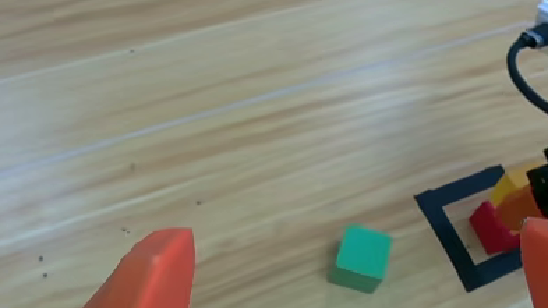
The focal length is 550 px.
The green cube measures 4.2 centimeters across.
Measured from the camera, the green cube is 44.6 centimeters away.
